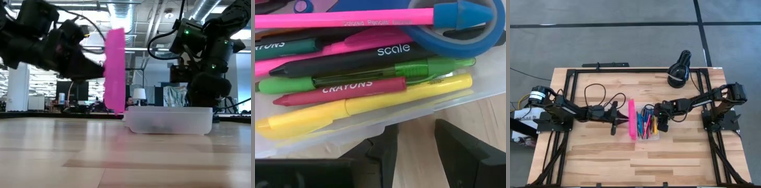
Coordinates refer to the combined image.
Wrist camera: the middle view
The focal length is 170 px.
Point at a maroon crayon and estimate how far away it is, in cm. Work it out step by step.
Pixel: (343, 91)
Edge pixels: (272, 102), (405, 82)
Apparent size = √((405 - 272)² + (102 - 82)²) = 134 px
True size ≈ 7.8 cm
Depth = focal length · true size / apparent size = 170 · 7.8 / 134 = 9.9 cm
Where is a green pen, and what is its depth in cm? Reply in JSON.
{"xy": [390, 73], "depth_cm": 9.6}
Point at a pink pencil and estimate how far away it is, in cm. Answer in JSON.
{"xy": [333, 20], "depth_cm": 7.7}
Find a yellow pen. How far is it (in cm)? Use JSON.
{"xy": [364, 106], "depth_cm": 9.8}
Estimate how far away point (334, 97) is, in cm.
9.7
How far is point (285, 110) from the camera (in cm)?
10.9
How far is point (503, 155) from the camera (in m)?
0.061
